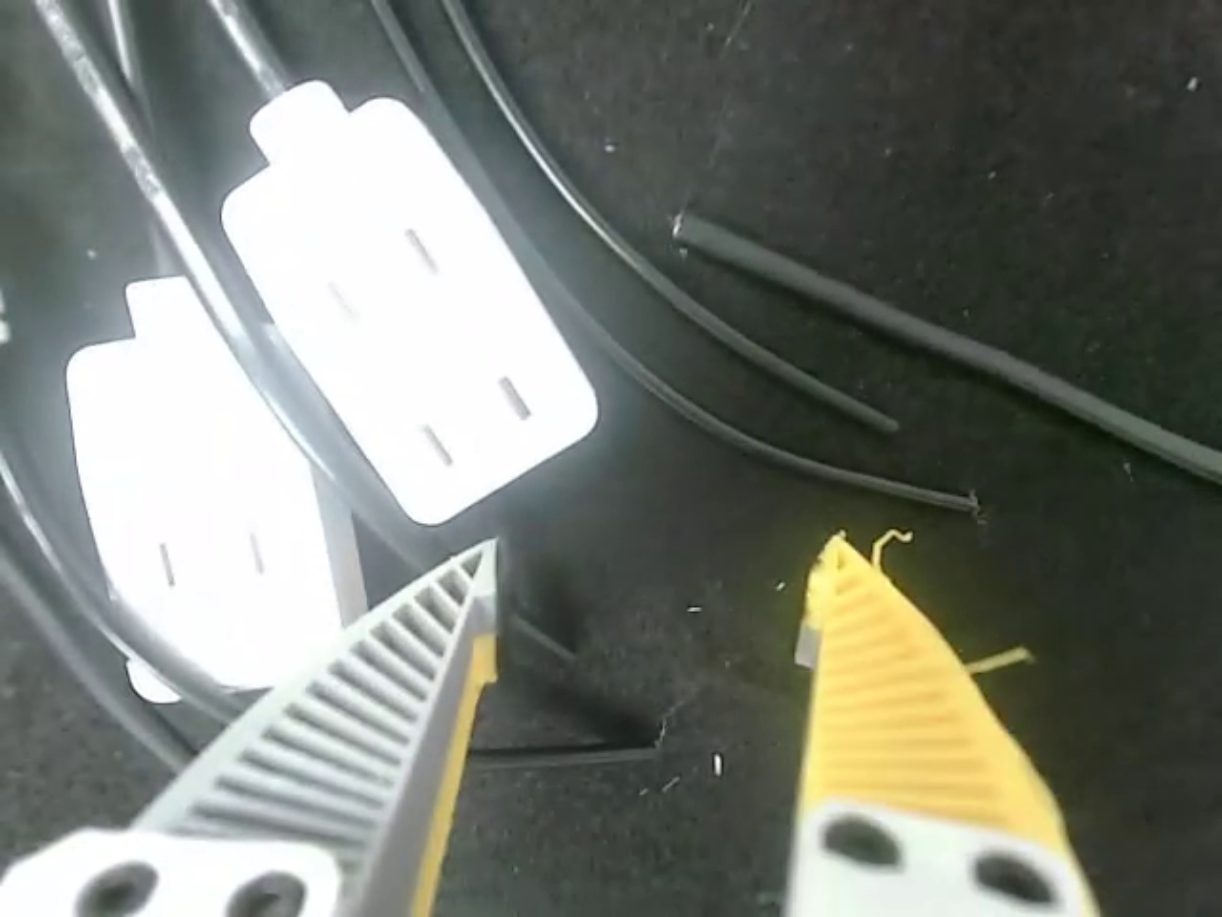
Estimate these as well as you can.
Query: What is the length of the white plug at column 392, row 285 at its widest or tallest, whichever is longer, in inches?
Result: 2.5 inches
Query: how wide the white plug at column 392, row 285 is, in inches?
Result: 1.3 inches
